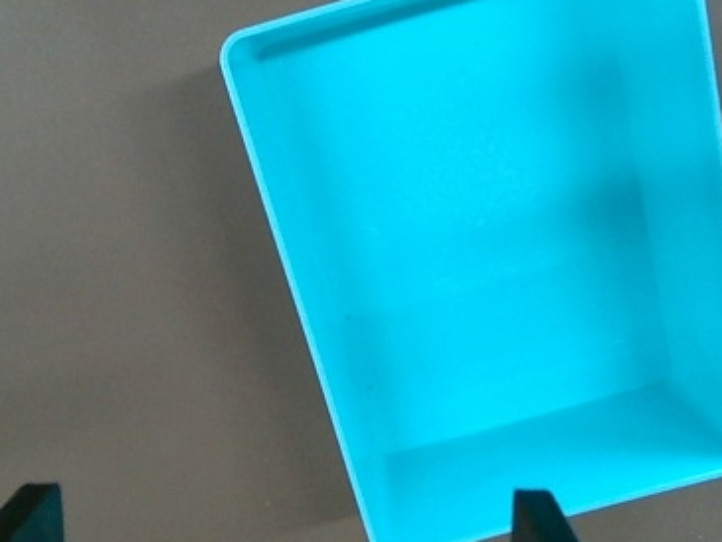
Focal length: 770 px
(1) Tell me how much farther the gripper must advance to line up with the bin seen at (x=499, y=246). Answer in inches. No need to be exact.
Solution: 13 inches
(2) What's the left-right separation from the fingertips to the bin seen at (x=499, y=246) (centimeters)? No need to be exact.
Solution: 11 centimeters right
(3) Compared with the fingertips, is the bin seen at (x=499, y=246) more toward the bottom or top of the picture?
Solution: top
